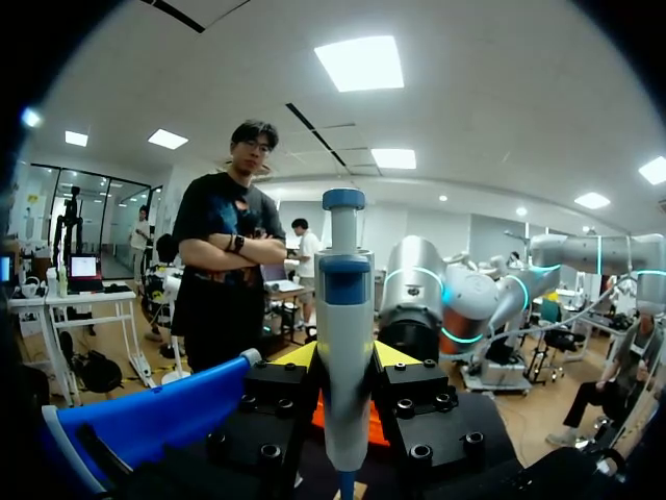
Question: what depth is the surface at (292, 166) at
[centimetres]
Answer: Its depth is about 369.7 centimetres.

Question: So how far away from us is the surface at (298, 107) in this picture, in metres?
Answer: Roughly 1.899 metres.

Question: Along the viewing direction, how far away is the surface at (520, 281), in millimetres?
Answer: It's about 400 millimetres away.

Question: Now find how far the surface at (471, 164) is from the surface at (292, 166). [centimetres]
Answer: About 299.4 centimetres, straight-line.

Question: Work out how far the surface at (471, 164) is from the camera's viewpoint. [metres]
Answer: About 2.528 metres.

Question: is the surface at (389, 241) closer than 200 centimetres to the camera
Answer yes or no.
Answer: No.

